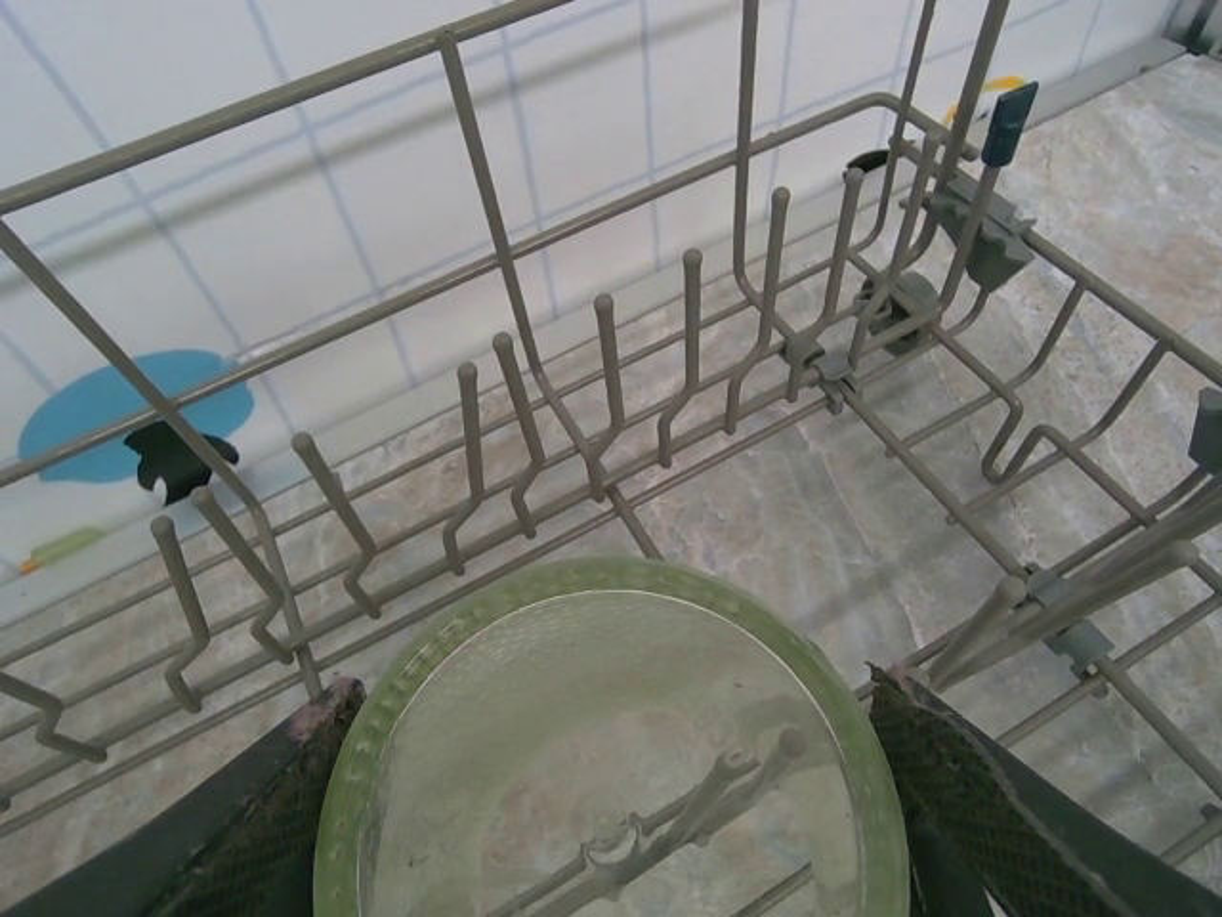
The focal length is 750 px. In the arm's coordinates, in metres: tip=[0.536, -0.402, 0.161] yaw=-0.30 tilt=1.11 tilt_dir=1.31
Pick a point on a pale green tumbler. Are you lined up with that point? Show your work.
Pale green tumbler: at (611, 734)
Where the gripper would land, going straight down: (619, 719)
Gap right in the image ≈ -0.002 m
Gap up in the image ≈ -0.002 m
Image right, in the arm's axes = (cos(yaw), sin(yaw)) = (cos(-0.30), sin(-0.30)) = (0.955, -0.296)
Image up, in the arm's axes = (-sin(yaw), cos(yaw)) = (0.296, 0.955)
Move = gap right · image right + gap up · image up = -0.002 · (0.955, -0.296) + (-0.002) · (0.296, 0.955) = (-0.003, -0.001) m
Target = tip + move = (0.536, -0.402) + (-0.003, -0.001) = (0.533, -0.403) m
Distance to move = √((-0.003)² + (-0.001)²) = 0.003 m
Lined up (within 0.02 m)? 0.003 < 0.02, so yes
